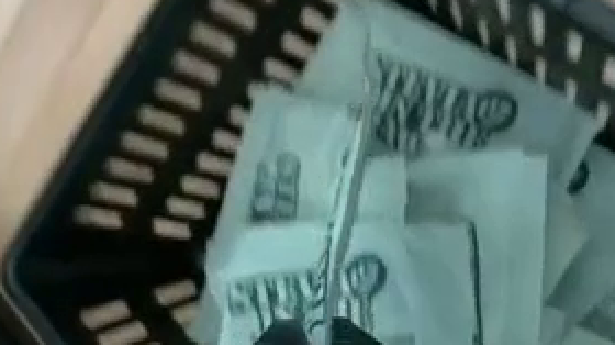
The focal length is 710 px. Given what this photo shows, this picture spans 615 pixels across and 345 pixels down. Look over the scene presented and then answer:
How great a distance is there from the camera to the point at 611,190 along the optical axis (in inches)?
5.72

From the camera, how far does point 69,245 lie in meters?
0.16

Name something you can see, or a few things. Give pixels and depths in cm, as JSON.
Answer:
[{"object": "black bin", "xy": [168, 172], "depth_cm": 16.5}]

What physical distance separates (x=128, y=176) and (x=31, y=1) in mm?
104

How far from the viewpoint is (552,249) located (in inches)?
5.13

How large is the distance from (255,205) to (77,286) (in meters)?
0.05

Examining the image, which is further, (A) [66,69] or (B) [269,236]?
(A) [66,69]

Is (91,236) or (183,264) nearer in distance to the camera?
(91,236)

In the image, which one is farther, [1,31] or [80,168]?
[1,31]

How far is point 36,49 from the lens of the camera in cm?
22.5

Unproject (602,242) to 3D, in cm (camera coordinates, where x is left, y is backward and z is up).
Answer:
(-5.7, -14.5, -1.4)

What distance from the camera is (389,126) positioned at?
0.16 m

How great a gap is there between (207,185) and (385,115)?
4.7 cm

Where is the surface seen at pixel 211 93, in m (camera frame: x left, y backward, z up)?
(0.022, -0.159, 0.017)

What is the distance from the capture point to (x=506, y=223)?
0.13 m

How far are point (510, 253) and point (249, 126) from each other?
6.7cm

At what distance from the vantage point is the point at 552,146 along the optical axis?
14.2cm

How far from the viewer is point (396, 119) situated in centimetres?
15.6
